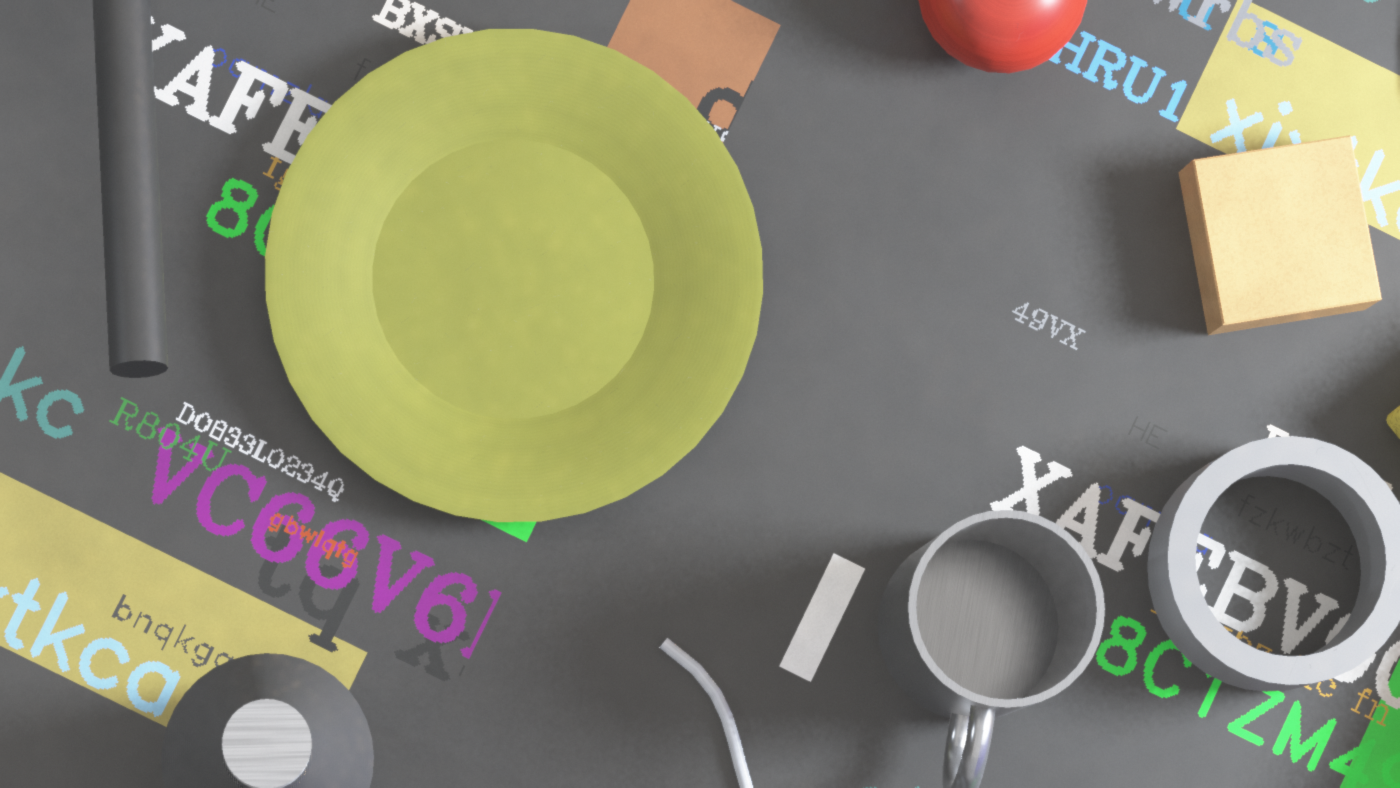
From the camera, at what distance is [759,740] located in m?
2.042

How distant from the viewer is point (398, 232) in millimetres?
2050

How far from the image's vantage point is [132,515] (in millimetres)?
2032

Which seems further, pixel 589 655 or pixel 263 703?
pixel 589 655

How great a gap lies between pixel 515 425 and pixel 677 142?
130 mm

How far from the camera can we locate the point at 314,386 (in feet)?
6.653

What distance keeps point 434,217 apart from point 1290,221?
1.121 feet

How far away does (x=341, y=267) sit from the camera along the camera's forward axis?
204.1 centimetres

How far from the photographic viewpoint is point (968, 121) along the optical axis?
6.818ft

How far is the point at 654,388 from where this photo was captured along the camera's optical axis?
6.709 feet

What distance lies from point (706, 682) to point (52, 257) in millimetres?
310

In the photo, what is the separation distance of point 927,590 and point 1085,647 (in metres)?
0.105

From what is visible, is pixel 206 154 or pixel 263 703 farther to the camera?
pixel 206 154

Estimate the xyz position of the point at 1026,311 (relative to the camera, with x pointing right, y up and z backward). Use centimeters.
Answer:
(13.2, 3.3, -207.1)

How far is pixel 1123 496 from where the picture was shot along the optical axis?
6.777ft

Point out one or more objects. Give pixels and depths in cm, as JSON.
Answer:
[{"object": "plate", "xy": [514, 275], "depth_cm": 205.2}, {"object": "bottle", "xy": [267, 729], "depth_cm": 172.7}]

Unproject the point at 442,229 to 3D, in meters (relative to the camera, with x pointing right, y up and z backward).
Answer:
(-0.103, 0.066, -2.052)
